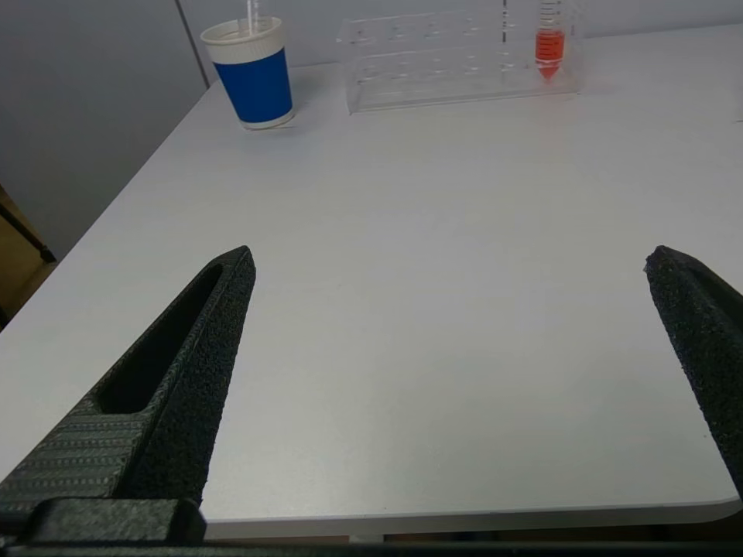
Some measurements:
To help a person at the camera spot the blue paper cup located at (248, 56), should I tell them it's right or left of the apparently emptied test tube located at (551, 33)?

Left.

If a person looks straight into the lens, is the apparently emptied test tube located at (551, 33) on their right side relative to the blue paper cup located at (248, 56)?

No.

